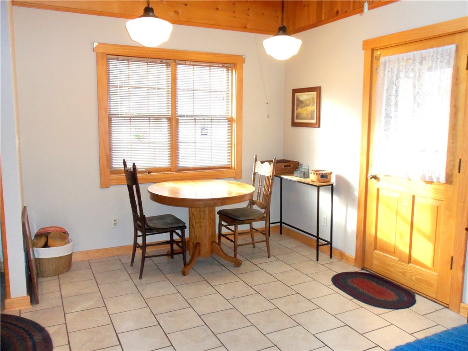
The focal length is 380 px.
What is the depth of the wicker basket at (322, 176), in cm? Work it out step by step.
Endpoints: (309, 176), (331, 177)
True size ≈ 24.0 cm
Size in pixels = √((331 − 309)² + (177 − 176)²) = 22 px
Depth = focal length × true size ÷ size in pixels = 380 × 24.0 ÷ 22 = 414.5 cm
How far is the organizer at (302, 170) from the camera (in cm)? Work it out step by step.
Endpoints: (293, 172), (309, 172)
True size ≈ 18.5 cm
Size in pixels = 309 − 293 = 16 px
Depth = focal length × true size ÷ size in pixels = 380 × 18.5 ÷ 16 = 439.4 cm
